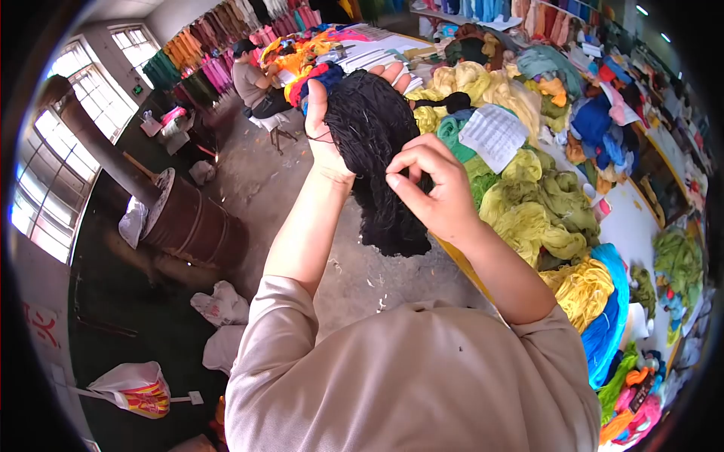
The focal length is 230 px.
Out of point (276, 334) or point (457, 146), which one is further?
point (457, 146)

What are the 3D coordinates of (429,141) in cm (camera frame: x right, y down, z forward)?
(6.5, -9.6, 23.6)

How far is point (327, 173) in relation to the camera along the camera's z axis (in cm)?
29.1

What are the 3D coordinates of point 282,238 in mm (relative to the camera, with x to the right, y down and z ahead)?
(-124, 14, 316)

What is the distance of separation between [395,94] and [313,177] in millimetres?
152

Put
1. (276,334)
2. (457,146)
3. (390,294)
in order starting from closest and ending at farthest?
(276,334), (457,146), (390,294)

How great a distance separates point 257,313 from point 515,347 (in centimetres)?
32.7

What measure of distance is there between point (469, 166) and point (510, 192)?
0.164m

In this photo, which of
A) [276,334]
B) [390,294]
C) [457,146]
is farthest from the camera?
[390,294]

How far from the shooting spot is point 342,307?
140.9 centimetres

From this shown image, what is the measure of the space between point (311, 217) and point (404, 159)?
0.472 ft

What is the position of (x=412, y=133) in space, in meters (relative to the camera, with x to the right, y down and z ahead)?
(0.054, -0.123, 0.278)

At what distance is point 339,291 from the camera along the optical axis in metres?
1.510

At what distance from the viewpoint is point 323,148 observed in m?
0.270

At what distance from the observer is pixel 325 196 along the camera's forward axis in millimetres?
299

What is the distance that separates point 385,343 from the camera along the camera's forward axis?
240 mm

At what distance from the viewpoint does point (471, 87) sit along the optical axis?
2.742 ft

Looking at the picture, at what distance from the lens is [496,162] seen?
0.676 metres

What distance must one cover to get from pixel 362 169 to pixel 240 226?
1.967 metres

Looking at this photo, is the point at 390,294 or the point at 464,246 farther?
the point at 390,294

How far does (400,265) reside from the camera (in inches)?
59.22

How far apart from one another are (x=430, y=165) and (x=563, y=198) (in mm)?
753
